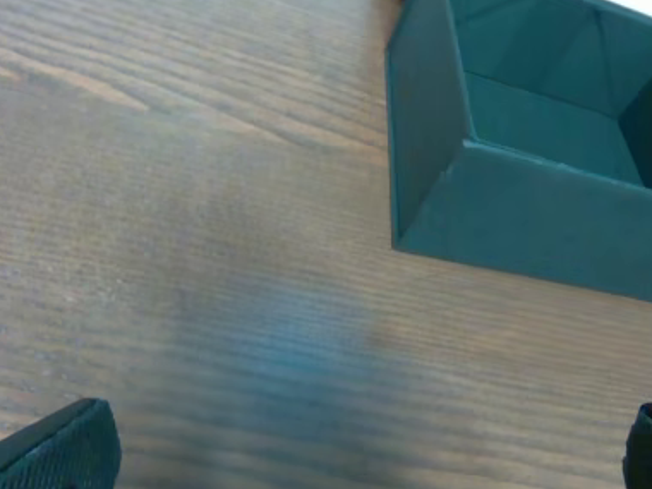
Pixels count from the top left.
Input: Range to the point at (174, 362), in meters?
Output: Around 0.221 m
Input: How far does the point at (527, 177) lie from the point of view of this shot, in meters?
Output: Around 0.236 m
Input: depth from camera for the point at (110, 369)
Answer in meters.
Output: Around 0.213 m
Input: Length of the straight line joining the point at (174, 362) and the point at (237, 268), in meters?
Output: Around 0.052 m
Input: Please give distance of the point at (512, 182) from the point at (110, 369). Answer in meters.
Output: Around 0.179 m
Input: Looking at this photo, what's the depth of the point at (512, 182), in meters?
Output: Around 0.239 m
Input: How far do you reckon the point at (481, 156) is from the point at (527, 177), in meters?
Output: Around 0.025 m
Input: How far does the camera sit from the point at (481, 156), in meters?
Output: Around 0.228 m
